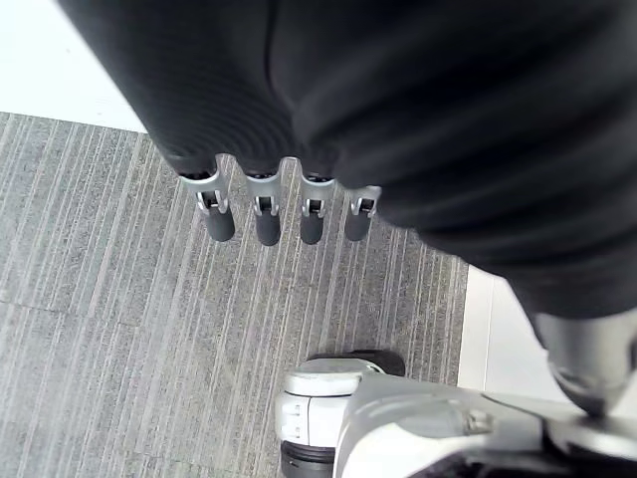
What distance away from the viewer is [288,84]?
0.062 meters

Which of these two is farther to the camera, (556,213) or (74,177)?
(74,177)

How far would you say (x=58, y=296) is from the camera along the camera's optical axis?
58.1cm

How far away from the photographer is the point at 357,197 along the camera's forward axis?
0.212m

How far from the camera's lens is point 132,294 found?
58.4 centimetres

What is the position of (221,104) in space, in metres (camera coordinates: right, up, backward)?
(-0.026, 0.035, -0.075)

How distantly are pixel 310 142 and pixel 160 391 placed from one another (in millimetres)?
647

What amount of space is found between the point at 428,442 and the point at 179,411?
0.563m

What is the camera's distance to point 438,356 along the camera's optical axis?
571 mm

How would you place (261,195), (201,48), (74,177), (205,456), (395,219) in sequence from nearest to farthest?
(201,48) → (395,219) → (261,195) → (205,456) → (74,177)

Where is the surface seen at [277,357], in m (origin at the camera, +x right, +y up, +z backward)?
(-0.096, -0.209, -0.576)

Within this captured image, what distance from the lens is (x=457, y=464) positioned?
0.132 meters

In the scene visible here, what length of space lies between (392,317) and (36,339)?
26.43 inches

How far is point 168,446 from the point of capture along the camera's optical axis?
55.2cm

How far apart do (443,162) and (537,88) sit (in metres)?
0.019

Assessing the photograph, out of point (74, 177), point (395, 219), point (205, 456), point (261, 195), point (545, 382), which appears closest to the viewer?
point (395, 219)

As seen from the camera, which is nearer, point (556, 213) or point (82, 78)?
point (556, 213)

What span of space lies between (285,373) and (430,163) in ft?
1.898

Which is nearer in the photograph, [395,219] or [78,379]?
[395,219]

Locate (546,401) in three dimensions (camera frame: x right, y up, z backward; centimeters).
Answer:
(11.5, -8.2, -16.1)

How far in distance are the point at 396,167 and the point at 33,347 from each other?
30.76 inches

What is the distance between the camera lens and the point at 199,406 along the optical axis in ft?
1.848

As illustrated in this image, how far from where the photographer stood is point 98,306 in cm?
57.9
